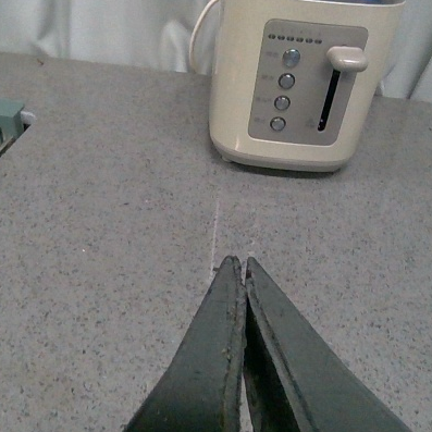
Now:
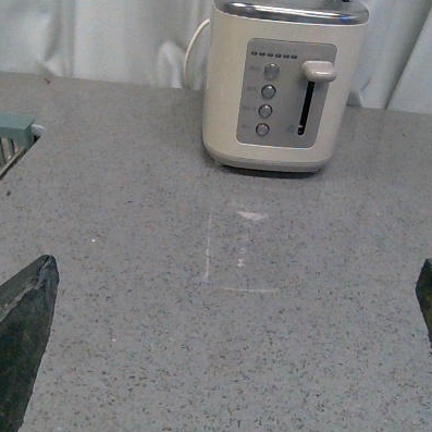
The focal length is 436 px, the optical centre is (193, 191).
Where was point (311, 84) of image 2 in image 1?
[336, 73]
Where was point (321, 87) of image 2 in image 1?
[348, 77]
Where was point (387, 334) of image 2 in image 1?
[423, 373]
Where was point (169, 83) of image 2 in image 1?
[173, 66]
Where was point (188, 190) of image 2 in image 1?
[193, 191]
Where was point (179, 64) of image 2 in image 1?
[184, 46]
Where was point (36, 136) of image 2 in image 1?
[26, 124]
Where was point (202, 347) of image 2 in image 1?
hidden
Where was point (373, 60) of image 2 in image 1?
[398, 45]
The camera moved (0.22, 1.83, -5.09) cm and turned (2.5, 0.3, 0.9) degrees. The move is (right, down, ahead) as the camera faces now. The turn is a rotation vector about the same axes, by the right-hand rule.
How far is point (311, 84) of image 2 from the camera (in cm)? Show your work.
Same point in image 1: (336, 73)
Lens distortion: small
Corrected for the turn = (336, 73) rotated by (-2.5, -0.3, -0.9) degrees = (330, 91)
Parallax in x = 330 - 311 = 19 px
Pixels from centre = 330 - 193 = 137 px
Depth = (focal length * move right - pixels from centre * move ahead) / parallax = (436 * 0.22 - 137 * (-5.09)) / 19 = (95.92 - (-697.33)) / 19 = 793.25 / 19 = 41.8 cm
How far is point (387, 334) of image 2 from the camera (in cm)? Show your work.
Same point in image 1: (423, 373)
Lens distortion: small
Corrected for the turn = (423, 373) rotated by (-2.5, -0.3, -0.9) degrees = (428, 392)
Parallax in y = 392 - 334 = 58 px
Pixels from centre = 392 - 191 = 201 px
Depth = (focal length * move down - pixels from centre * move ahead) / parallax = (436 * 1.83 - 201 * (-5.09)) / 58 = (797.88 - (-1023.09)) / 58 = 1820.97 / 58 = 31.4 cm
